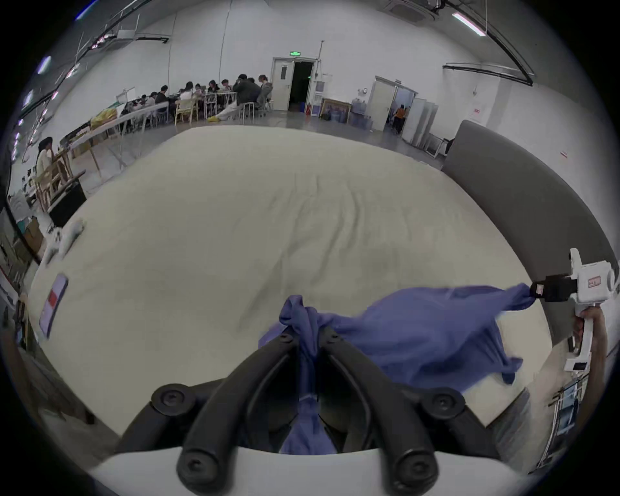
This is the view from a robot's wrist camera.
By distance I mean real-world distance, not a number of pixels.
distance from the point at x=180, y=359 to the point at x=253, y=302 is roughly one hundred thirty-nine millimetres
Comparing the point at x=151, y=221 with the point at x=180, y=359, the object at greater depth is the point at x=151, y=221.
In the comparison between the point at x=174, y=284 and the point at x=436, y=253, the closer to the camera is the point at x=174, y=284.
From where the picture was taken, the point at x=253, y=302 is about two hundred fifty-six millimetres away.
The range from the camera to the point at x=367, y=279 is three hundred twenty millimetres.
